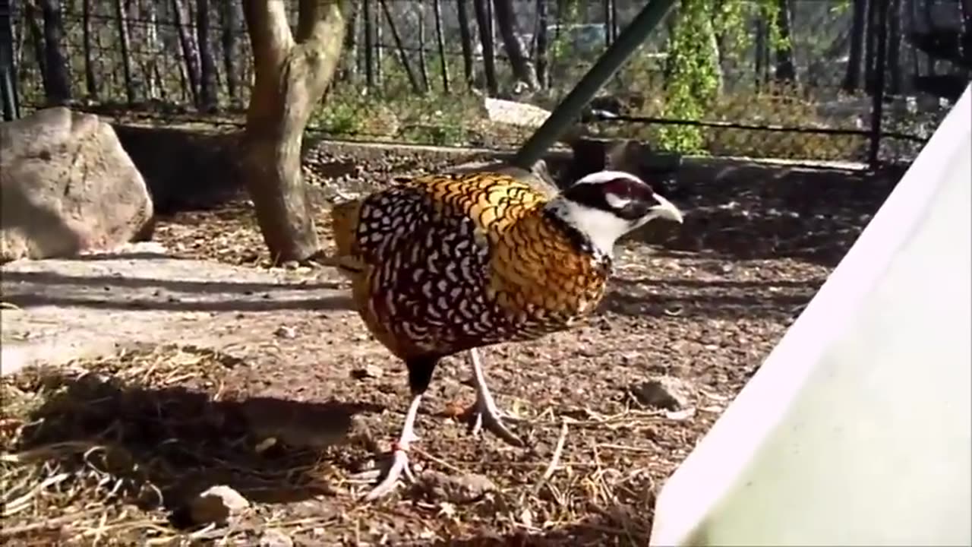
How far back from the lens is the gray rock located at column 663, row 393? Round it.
201 centimetres
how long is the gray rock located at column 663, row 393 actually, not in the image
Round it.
6 centimetres
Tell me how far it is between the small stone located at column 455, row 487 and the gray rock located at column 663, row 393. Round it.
30 centimetres
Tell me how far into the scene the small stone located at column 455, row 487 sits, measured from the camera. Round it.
180 centimetres
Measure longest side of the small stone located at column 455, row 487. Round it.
7 centimetres
